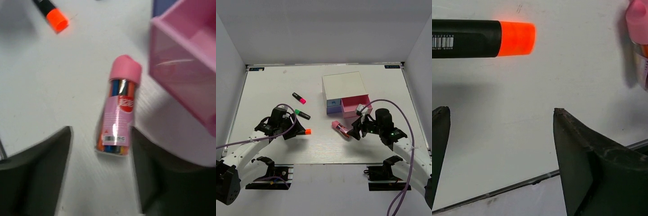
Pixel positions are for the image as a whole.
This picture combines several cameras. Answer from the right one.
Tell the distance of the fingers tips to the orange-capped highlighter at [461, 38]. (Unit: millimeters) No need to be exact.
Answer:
57
